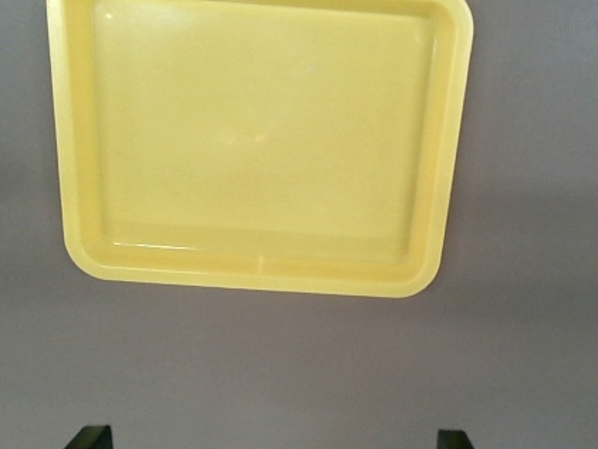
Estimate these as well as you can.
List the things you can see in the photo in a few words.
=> Yellow tray, grey surface, two dark gripper tips
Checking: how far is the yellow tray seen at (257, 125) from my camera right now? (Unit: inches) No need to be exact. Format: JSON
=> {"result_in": 19}
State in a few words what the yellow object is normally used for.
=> Holding or carrying items
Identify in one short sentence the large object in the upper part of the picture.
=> It is an empty yellow tray with rounded corners.
